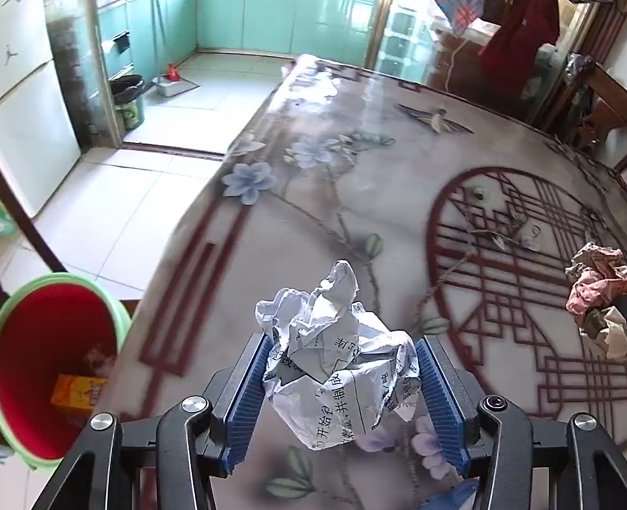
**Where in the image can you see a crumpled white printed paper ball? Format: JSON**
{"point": [337, 361]}

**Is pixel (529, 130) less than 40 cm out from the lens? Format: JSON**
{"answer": false}

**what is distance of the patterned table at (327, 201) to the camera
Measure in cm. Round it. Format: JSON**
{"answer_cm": 34}

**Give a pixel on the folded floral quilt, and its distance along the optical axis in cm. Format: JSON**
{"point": null, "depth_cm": null}

